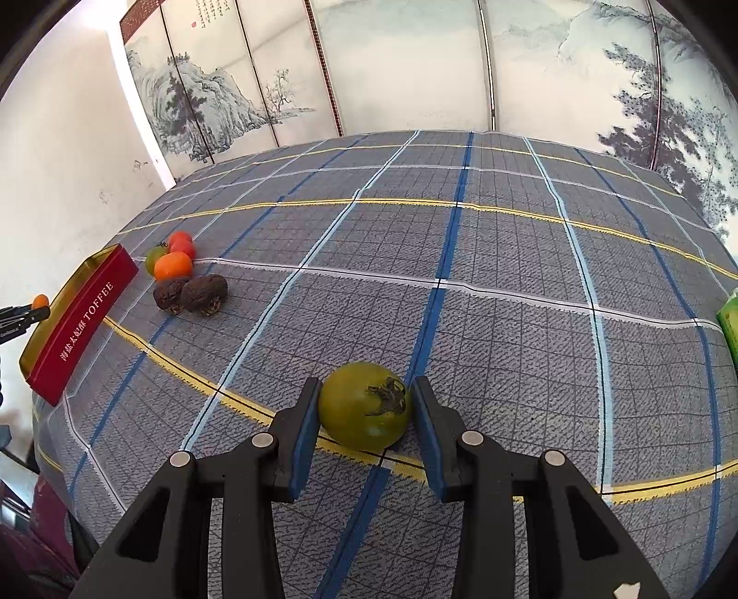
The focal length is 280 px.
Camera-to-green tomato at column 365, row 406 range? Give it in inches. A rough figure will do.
4 in
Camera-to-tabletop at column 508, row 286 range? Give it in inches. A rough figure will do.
6 in
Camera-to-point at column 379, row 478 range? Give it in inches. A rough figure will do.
4 in
